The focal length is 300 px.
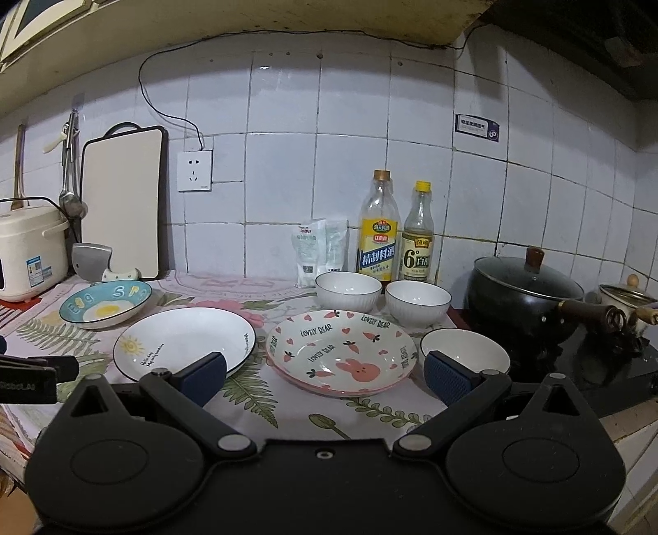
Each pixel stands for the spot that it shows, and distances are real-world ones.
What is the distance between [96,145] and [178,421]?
0.841 m

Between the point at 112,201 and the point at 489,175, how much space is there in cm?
90.9

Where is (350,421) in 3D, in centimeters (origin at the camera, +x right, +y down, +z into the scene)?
(3.0, 14.9, 31.0)

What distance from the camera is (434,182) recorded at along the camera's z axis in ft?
2.061

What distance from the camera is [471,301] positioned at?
0.553 metres

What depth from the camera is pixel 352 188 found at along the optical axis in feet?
2.096

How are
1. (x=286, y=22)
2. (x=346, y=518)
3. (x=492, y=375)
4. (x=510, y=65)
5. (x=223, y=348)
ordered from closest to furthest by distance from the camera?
(x=346, y=518), (x=492, y=375), (x=223, y=348), (x=286, y=22), (x=510, y=65)

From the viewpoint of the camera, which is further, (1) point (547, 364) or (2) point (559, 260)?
(2) point (559, 260)

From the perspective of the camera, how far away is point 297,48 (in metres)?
0.523

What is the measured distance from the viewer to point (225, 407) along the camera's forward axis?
0.315 meters

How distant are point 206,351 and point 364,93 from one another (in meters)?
0.586

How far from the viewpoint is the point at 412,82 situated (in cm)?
54.7

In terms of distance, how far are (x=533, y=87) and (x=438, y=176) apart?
39.5cm

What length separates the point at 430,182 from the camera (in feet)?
2.061

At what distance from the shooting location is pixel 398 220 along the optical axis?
61.2 centimetres

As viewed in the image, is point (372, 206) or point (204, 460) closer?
point (204, 460)

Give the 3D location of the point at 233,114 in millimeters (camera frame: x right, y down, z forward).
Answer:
(-197, -373, 578)

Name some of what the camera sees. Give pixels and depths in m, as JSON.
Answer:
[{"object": "pink rabbit plate", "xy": [341, 354], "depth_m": 0.422}, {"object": "black lidded pot", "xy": [522, 296], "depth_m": 0.432}]
